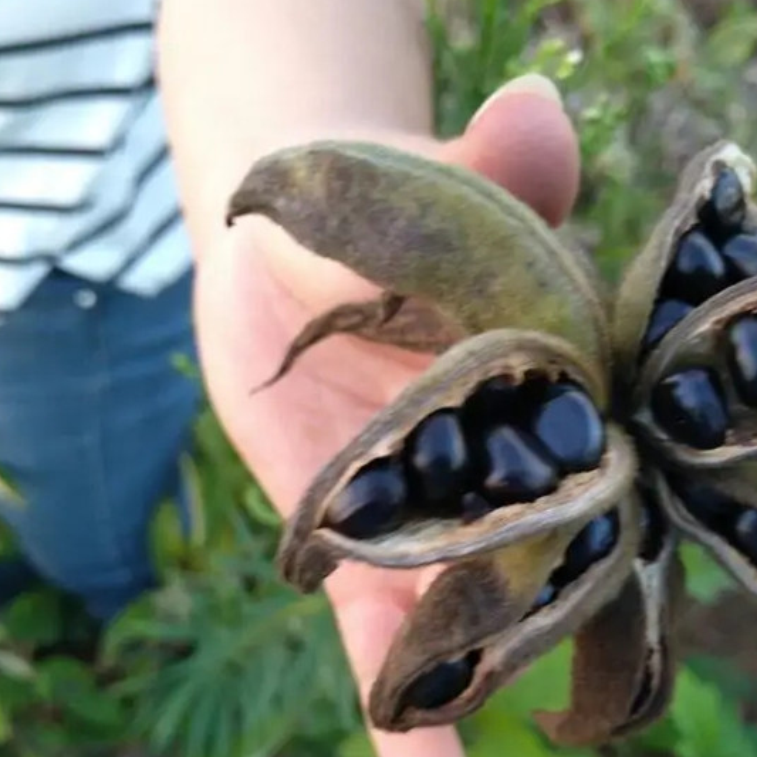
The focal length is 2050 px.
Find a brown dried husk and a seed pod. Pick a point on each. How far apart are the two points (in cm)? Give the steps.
Brown dried husk: at (452, 531), depth ≈ 26.3 cm
Seed pod: at (423, 243), depth ≈ 27.4 cm
Offset in the image plane ≈ 3.9 cm
Depth offset = 27.4 − 26.3 = 1.1 cm
Total distance = √(offset in the image plane² + depth offset²) = √(3.9² + 1.1²) = 4.1 cm
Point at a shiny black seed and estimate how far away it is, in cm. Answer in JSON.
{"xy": [438, 460], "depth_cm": 26.2}
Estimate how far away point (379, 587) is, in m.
0.352
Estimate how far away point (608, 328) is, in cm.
29.2
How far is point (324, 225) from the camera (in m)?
0.279
